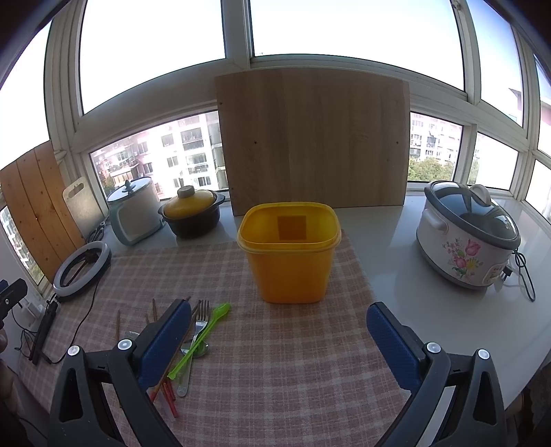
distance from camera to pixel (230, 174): 0.56 m
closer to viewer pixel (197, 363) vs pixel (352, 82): Pixel (197, 363)
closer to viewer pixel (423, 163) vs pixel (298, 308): Pixel (298, 308)
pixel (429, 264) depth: 0.39 m
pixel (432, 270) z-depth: 0.38 m
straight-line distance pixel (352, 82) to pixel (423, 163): 0.47 m
